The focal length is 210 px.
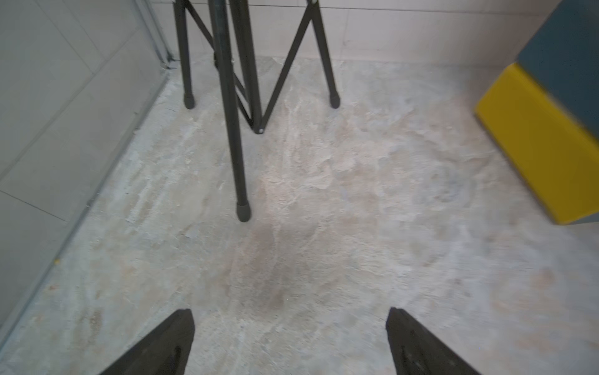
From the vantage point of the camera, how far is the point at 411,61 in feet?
1.328

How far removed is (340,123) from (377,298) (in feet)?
0.785

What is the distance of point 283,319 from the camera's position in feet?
0.683

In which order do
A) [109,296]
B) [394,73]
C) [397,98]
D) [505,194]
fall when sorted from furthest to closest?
[394,73] → [397,98] → [505,194] → [109,296]

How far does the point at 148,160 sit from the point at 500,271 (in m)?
0.461

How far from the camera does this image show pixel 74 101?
0.984ft

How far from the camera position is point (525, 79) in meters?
0.261

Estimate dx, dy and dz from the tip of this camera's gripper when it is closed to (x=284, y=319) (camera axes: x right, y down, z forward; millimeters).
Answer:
(-9, 68, 113)

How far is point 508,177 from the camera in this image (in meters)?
0.288

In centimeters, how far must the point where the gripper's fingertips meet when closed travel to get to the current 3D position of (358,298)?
14.9

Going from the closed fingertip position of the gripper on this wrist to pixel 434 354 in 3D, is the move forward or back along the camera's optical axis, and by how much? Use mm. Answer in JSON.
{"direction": "back", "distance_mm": 30}

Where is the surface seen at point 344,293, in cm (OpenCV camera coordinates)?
(5.4, 9.9, 21.9)

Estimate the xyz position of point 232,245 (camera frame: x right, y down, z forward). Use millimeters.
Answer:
(-71, 58, 243)

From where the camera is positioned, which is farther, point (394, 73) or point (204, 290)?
point (394, 73)

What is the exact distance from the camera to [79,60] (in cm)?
30.4

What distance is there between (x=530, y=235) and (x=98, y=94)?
627 millimetres

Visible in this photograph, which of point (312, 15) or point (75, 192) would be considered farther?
point (75, 192)

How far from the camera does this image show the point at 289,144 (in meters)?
0.316

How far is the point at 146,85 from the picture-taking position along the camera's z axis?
40.4 centimetres

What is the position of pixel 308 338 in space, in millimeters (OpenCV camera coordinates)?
(15, 131, 201)

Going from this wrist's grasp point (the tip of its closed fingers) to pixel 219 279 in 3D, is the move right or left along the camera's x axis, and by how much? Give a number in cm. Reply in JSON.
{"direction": "left", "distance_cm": 8.0}

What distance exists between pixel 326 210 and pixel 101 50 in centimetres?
42.1

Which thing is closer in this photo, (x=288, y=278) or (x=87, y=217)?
(x=288, y=278)

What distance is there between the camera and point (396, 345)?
85 millimetres

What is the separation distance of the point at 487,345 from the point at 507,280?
0.072 m

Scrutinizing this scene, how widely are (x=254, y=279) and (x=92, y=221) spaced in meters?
0.215

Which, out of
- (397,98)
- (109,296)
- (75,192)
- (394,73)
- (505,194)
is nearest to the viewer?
(109,296)
